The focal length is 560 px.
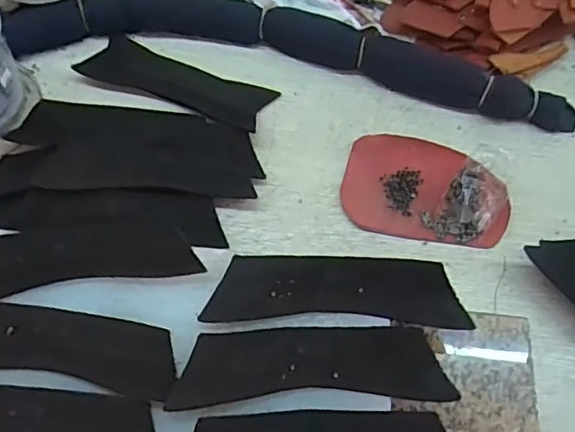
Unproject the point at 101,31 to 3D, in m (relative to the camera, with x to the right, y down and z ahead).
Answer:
(-0.244, -0.242, 0.745)

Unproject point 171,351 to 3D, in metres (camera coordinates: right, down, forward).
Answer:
(-0.101, 0.118, 0.493)

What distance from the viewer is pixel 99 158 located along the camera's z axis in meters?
0.640

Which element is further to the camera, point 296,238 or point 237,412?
point 296,238

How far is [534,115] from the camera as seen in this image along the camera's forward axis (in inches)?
27.36

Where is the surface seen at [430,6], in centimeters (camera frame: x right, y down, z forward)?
(19.2, -28.2, 74.9)

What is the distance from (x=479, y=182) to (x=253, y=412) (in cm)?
36.1

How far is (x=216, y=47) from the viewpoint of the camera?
749 mm

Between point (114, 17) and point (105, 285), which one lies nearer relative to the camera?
point (105, 285)

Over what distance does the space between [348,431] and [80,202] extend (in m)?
0.366

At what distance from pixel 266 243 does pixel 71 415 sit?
10.14 inches

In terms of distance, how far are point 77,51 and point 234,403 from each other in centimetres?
51.4

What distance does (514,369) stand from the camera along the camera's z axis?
540mm

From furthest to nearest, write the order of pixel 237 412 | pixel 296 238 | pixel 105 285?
1. pixel 296 238
2. pixel 105 285
3. pixel 237 412

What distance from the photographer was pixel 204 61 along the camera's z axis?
2.414ft

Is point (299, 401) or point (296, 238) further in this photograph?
point (296, 238)

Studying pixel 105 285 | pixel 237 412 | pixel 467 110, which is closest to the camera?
pixel 237 412

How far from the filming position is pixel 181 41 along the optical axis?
2.465 ft

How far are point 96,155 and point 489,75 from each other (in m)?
0.481

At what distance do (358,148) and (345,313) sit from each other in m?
0.236

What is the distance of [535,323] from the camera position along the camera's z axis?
598 mm

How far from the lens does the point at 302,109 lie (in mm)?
706

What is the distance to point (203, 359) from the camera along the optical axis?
1.612ft
